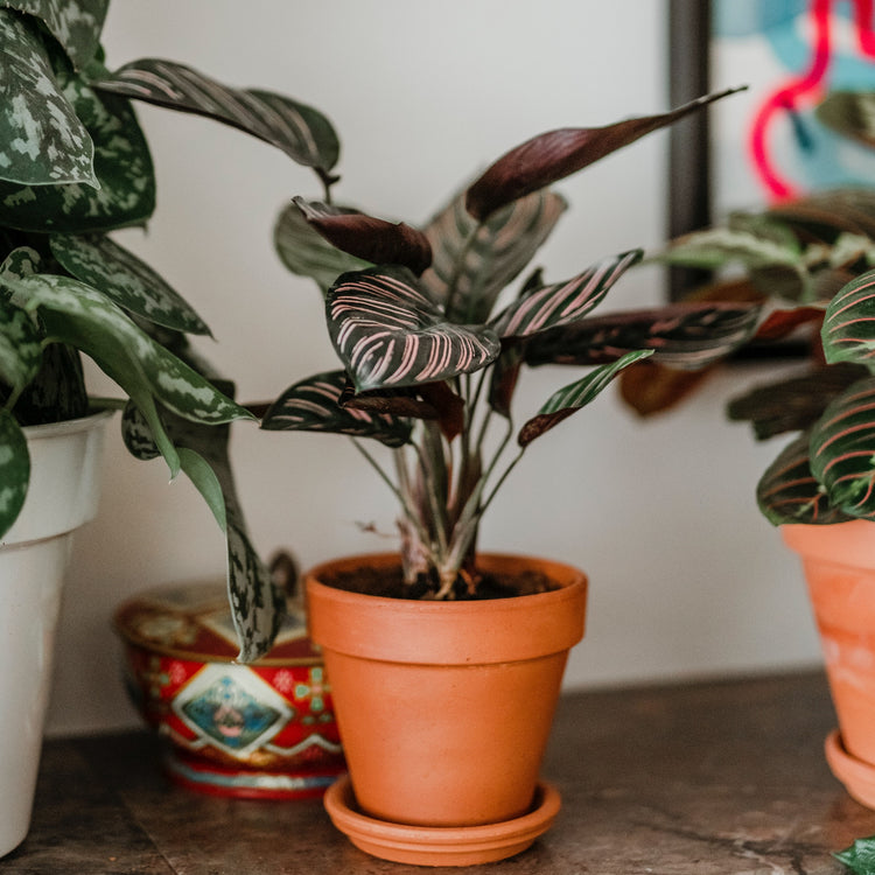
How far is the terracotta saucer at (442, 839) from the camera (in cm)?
102.0
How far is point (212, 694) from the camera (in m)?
1.103
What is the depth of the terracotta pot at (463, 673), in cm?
101.4
